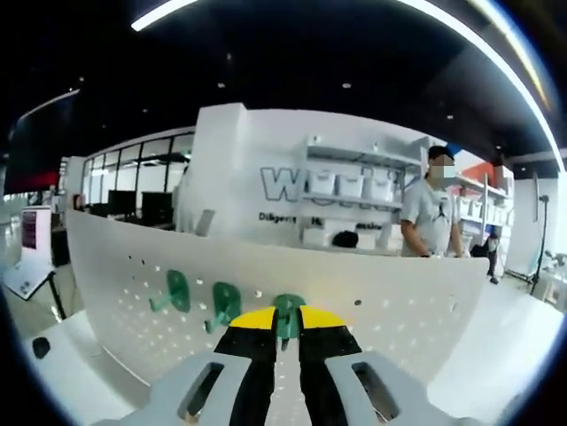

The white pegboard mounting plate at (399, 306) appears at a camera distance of thirteen centimetres.
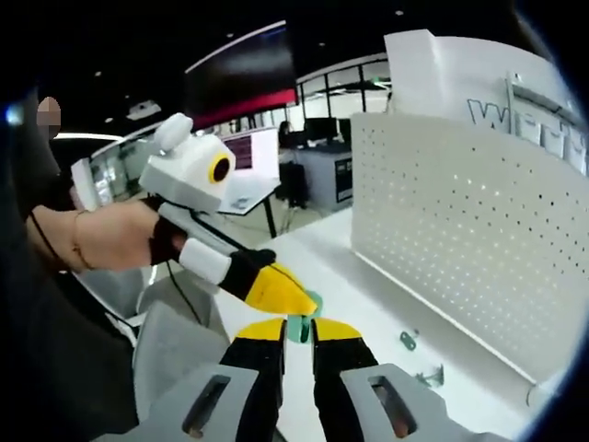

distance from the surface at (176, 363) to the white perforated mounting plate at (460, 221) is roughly forty-nine centimetres
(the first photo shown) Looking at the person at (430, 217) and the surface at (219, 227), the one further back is the surface at (219, 227).
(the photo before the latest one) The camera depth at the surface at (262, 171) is two hundred sixty-three centimetres.
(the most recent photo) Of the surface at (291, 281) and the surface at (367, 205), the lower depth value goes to the surface at (291, 281).
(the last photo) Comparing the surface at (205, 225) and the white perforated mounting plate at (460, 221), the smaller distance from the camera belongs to the surface at (205, 225).
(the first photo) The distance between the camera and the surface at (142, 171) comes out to three hundred thirty-three centimetres.
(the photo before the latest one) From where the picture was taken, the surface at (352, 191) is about one hundred ninety-four centimetres away.
